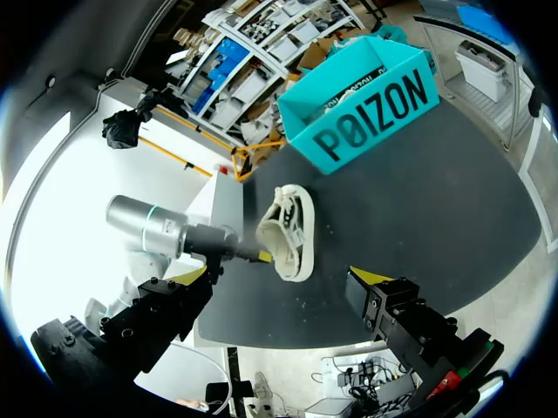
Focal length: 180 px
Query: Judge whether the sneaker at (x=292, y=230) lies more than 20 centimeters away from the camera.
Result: yes
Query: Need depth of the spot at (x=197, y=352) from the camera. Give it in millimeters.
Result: about 1147 millimeters
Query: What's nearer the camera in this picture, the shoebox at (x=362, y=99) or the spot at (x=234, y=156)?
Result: the shoebox at (x=362, y=99)
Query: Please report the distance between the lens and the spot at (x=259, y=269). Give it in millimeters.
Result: about 536 millimeters
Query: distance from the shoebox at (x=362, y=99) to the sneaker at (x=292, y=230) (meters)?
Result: about 0.321 meters
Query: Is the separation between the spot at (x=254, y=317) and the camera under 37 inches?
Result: yes
